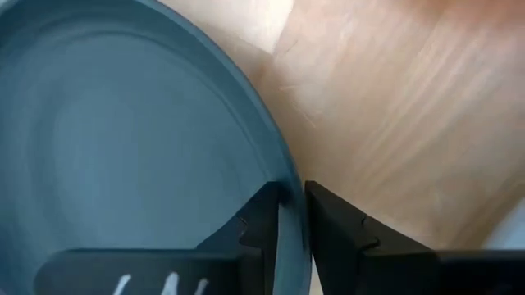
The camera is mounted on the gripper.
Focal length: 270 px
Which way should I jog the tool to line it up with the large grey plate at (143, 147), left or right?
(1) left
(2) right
1
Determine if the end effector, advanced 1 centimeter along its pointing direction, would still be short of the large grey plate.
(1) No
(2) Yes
2
